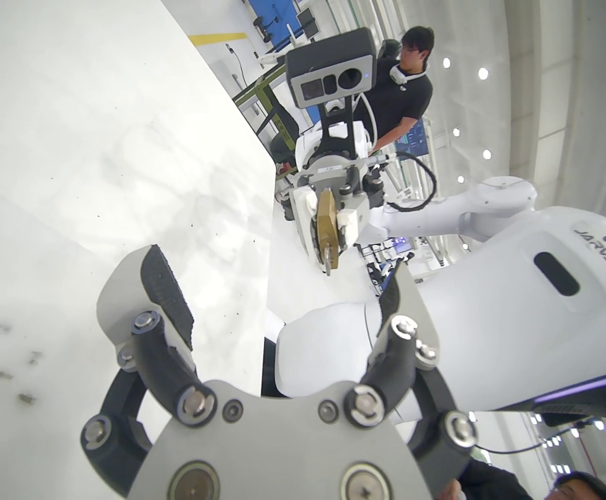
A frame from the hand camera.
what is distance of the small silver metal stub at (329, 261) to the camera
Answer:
0.156 metres.
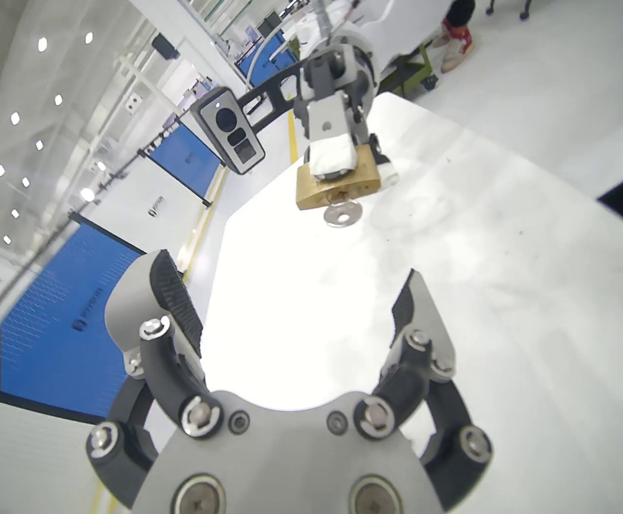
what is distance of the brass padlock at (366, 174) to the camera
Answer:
0.115 metres.
